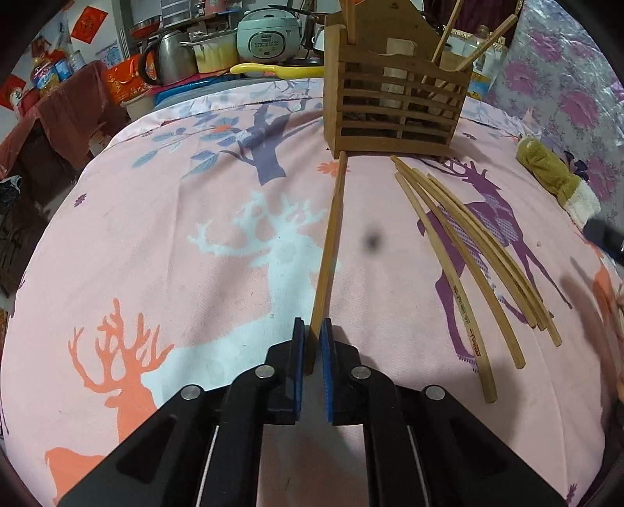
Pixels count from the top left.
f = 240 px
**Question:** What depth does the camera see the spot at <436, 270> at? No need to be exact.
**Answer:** 151 millimetres

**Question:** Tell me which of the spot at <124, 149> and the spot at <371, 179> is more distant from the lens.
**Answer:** the spot at <124, 149>

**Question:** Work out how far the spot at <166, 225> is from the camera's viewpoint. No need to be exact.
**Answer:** 167 millimetres

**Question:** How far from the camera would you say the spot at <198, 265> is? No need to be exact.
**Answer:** 147 millimetres

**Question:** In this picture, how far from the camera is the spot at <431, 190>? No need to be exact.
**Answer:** 198 millimetres

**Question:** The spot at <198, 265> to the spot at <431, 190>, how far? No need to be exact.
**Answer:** 206 millimetres

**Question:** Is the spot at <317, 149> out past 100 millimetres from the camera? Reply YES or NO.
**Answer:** YES

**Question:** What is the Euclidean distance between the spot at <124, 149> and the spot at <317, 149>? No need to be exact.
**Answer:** 323 millimetres

